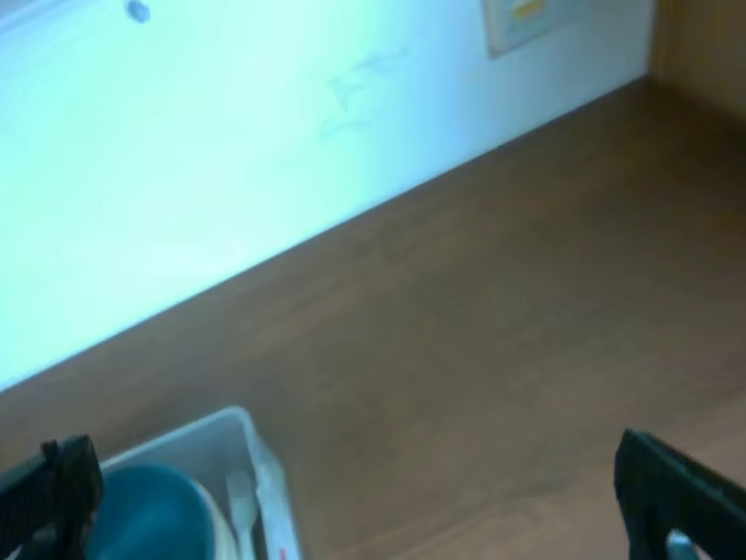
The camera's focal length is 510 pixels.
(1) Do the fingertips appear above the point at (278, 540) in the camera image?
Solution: Yes.
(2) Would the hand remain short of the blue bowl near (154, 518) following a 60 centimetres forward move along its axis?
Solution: no
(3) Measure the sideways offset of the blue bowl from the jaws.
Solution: About 16.9 centimetres to the left, I think.
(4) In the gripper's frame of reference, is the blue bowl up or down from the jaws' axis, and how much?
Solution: Looks like 30.9 centimetres down.
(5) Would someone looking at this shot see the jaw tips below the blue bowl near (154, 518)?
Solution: No.
